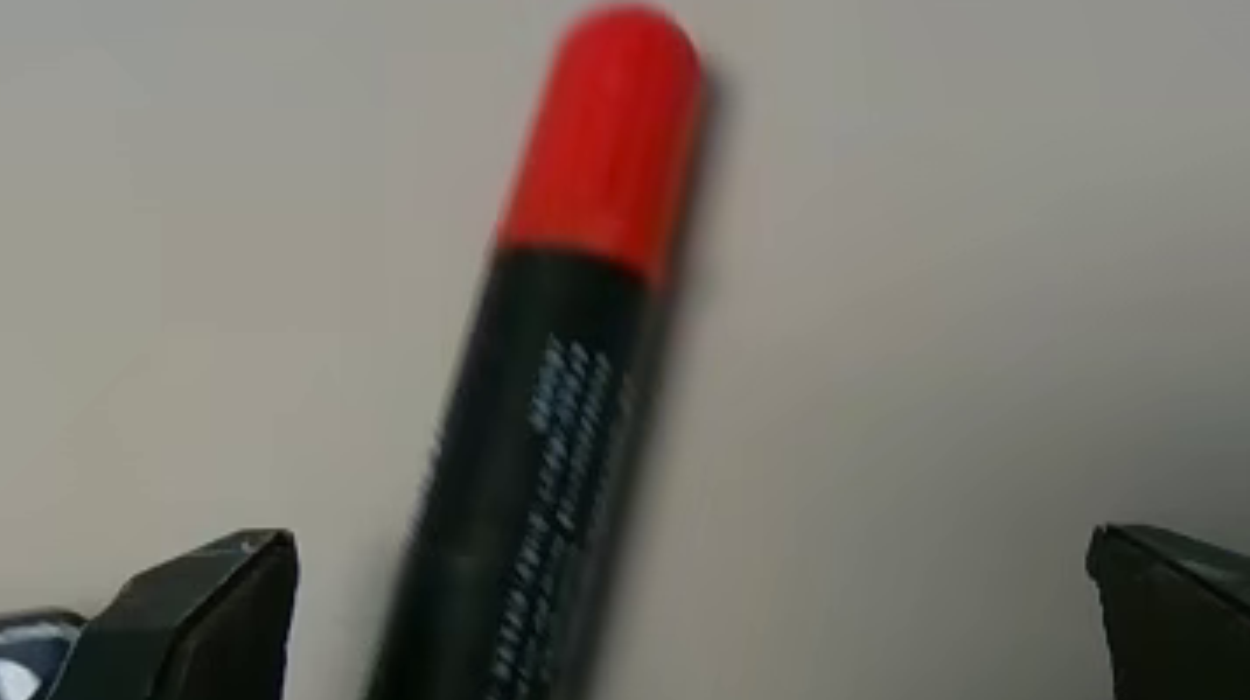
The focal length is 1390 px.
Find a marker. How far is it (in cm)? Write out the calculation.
Pixel: (488, 607)
Opposite edges: (389, 619), (560, 668)
Size in pixels = √((560 − 389)² + (668 − 619)²) = 178 px
Real size ≈ 1.7 cm
Distance = focal length × real size / size in pixels = 1390 × 1.7 / 178 = 13.3 cm
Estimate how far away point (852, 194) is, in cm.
15.0
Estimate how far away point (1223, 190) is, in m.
0.145
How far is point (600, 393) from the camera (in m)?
0.134
